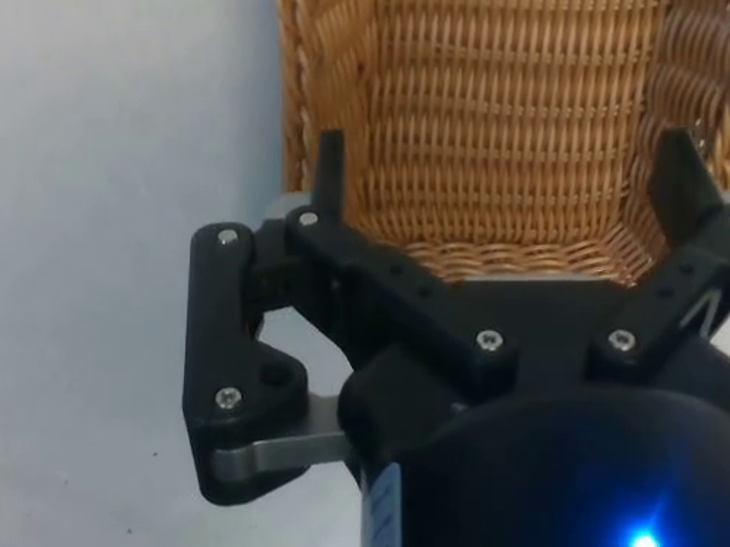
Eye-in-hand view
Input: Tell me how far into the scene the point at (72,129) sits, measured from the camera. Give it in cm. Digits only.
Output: 44.7
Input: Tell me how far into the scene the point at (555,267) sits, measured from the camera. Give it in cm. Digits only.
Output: 45.0
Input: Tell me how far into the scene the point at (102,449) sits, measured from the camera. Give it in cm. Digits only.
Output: 59.3
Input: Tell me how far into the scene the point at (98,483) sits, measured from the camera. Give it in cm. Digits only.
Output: 61.5
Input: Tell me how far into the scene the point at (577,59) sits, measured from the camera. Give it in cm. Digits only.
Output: 39.3
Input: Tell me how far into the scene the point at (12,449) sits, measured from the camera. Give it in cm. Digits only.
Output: 59.9
